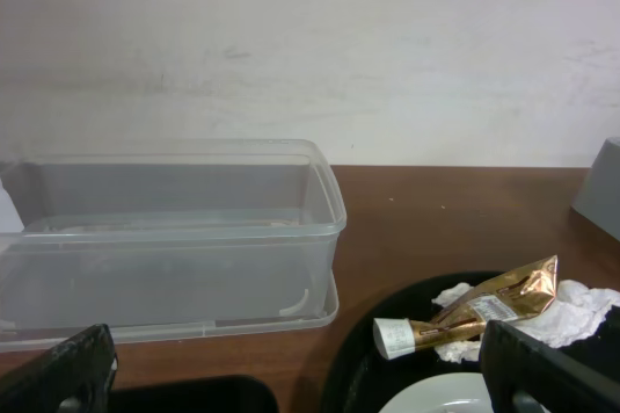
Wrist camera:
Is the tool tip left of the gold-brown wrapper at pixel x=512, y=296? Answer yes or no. Yes.
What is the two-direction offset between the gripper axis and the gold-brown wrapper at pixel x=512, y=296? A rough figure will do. Right by 0.17 meters, then down by 0.12 meters.
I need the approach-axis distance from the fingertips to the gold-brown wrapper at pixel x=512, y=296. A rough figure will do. 0.17 meters.
